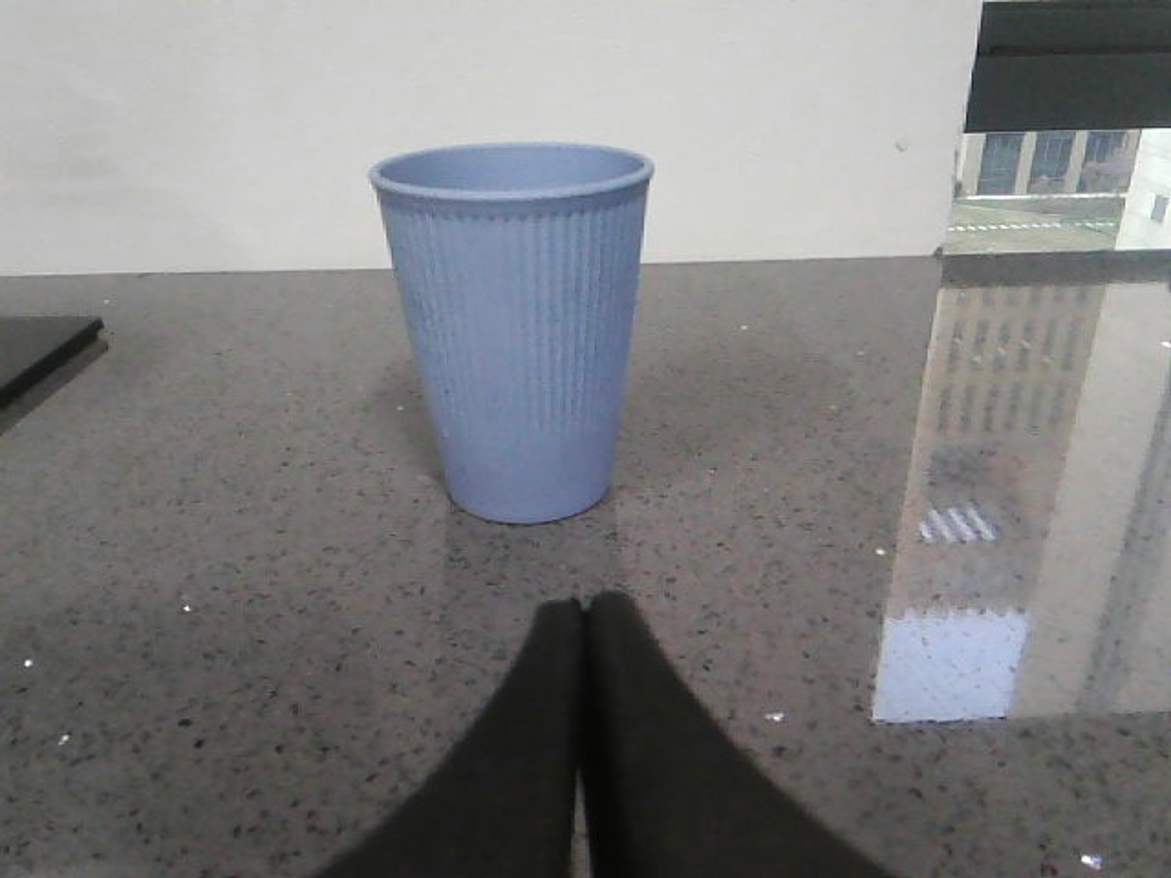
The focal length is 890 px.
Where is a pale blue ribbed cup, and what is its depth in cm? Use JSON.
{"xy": [515, 238], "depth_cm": 23.4}
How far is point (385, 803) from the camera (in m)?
0.191
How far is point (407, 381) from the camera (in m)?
0.399
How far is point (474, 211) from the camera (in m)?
0.231
